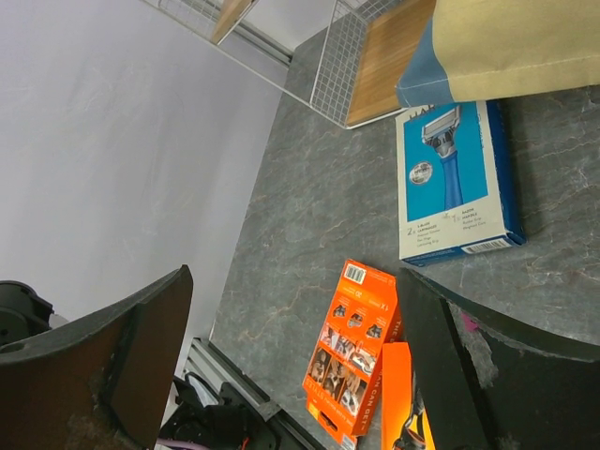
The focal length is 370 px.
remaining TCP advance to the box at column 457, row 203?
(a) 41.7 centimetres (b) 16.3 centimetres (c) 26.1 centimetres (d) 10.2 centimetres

(b) 16.3 centimetres

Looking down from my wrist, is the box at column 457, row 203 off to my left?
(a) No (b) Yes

(a) No

